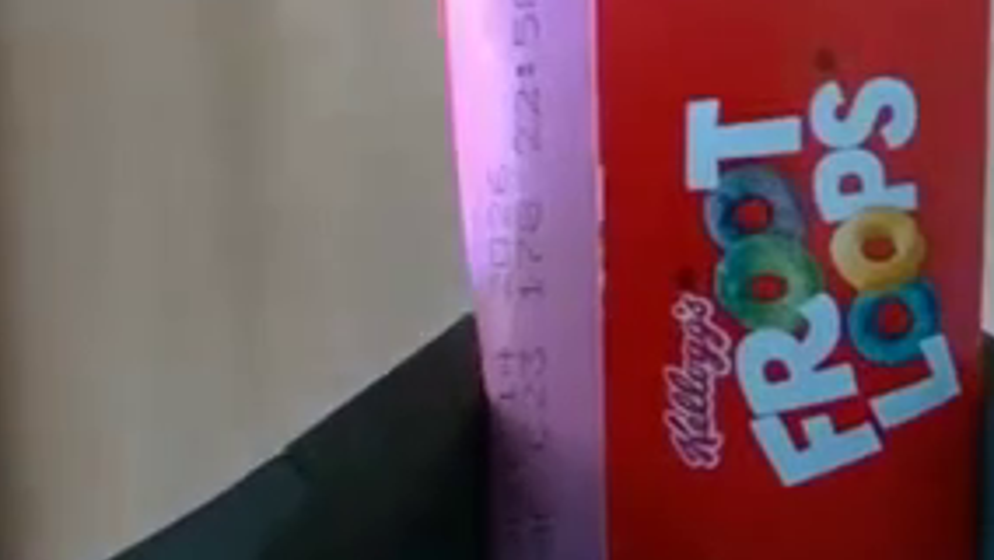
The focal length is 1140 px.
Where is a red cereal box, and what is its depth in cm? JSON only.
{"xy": [719, 12], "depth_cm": 7.9}
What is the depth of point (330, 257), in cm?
25.0
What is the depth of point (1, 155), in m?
0.252
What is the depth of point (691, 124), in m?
0.080
